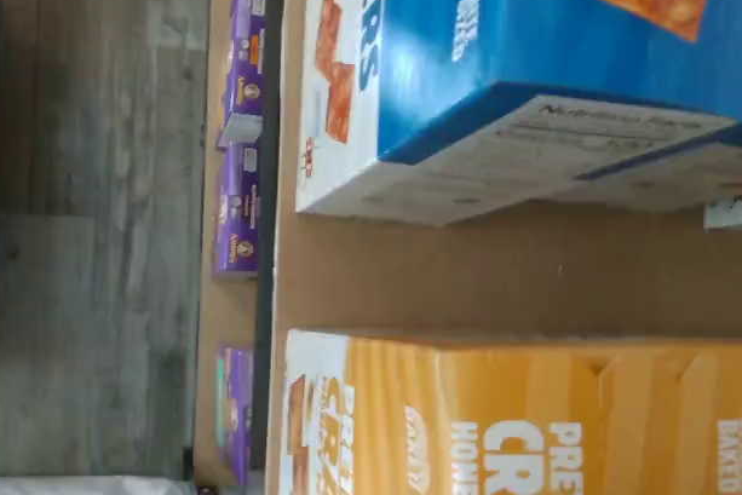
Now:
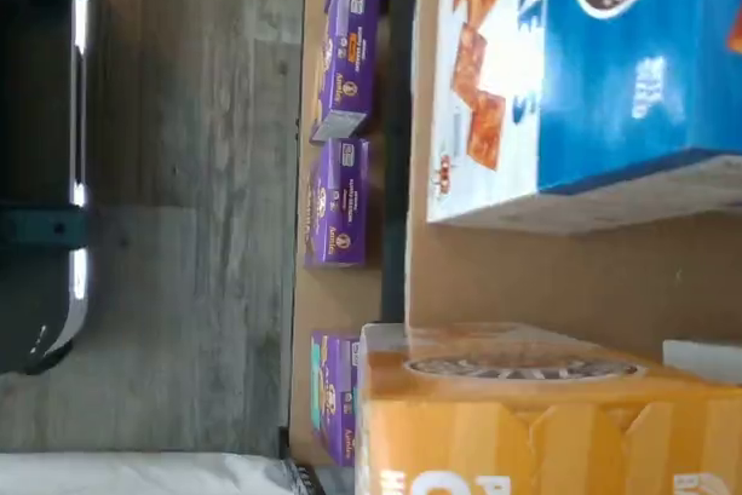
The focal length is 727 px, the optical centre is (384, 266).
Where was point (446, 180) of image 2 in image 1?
[309, 163]
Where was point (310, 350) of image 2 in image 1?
[215, 365]
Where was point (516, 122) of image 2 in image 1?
[362, 89]
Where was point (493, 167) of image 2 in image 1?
[344, 141]
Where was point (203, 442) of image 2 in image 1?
[101, 465]
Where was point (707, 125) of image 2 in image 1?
[515, 57]
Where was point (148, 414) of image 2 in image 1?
[39, 437]
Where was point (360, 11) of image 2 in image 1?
[261, 13]
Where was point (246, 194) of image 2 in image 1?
[148, 203]
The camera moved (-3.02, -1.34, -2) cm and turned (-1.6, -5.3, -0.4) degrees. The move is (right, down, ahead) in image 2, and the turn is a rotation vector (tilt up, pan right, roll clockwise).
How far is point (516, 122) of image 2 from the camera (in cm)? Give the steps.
Match in image 1: (362, 89)
Lens distortion: small
Corrected for the turn = (362, 89) rotated by (1.6, 5.3, 0.4) degrees = (431, 67)
Disparity in x = 431 − 516 = -85 px
Pixels from centre = 431 − 384 = 47 px
Depth = (focal length × move right − pixels from centre × move ahead) ÷ disparity = (727 × (-3.02) − 47 × (-2)) ÷ (-85) = (-2195.54 − (-94)) ÷ (-85) = -2101.54 ÷ (-85) = 24.7 cm
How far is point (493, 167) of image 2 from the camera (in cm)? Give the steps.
Match in image 1: (344, 141)
Lens distortion: small
Corrected for the turn = (344, 141) rotated by (1.6, 5.3, 0.4) degrees = (412, 120)
Disparity in x = 412 − 493 = -81 px
Pixels from centre = 412 − 384 = 28 px
Depth = (focal length × move right − pixels from centre × move ahead) ÷ disparity = (727 × (-3.02) − 28 × (-2)) ÷ (-81) = (-2195.54 − (-56)) ÷ (-81) = -2139.54 ÷ (-81) = 26.4 cm
